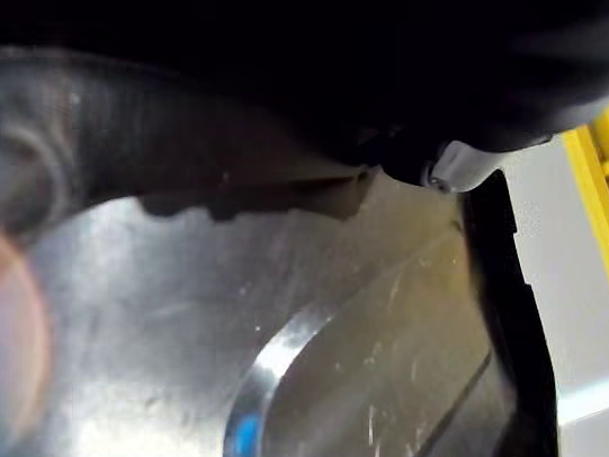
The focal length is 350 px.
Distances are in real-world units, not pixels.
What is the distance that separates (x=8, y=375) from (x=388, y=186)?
0.115 metres

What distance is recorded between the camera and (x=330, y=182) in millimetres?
143

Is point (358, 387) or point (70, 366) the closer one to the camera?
point (70, 366)

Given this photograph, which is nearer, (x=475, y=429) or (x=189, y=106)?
(x=189, y=106)

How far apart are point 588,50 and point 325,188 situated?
8.7 cm

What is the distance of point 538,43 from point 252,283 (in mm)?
96

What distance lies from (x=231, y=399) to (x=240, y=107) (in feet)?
0.305

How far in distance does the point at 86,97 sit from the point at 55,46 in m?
0.012

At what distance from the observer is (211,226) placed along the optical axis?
0.369 ft

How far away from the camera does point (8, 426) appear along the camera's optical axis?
7.4 cm

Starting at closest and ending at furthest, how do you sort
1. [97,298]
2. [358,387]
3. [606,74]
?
[606,74], [97,298], [358,387]

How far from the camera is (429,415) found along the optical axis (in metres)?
0.137

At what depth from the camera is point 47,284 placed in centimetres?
8.5

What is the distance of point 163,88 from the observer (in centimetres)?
10.4

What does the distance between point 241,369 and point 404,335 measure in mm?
74

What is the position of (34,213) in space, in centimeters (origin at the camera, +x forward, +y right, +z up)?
(8.6, -6.7, 0.4)

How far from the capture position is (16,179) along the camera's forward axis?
8.5cm

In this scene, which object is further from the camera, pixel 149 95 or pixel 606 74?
pixel 149 95

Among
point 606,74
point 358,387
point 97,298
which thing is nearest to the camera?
point 606,74

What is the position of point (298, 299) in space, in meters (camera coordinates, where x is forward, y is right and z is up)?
(0.128, -0.002, -0.026)

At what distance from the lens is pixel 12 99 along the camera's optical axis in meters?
0.085

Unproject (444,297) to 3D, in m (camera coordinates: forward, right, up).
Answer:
(0.139, 0.055, -0.027)

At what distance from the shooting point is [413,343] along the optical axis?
151 mm
